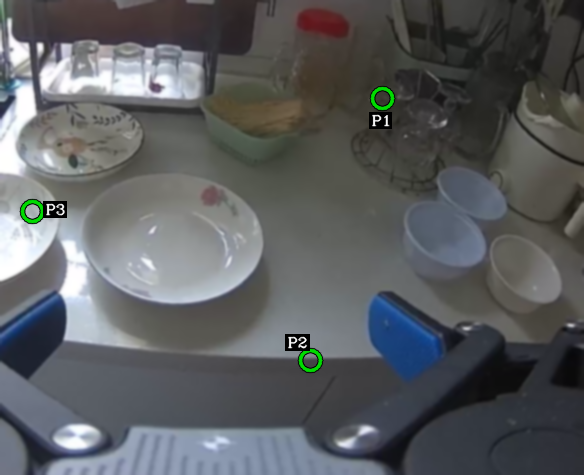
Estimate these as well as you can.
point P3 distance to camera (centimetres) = 51.4
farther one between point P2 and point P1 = point P1
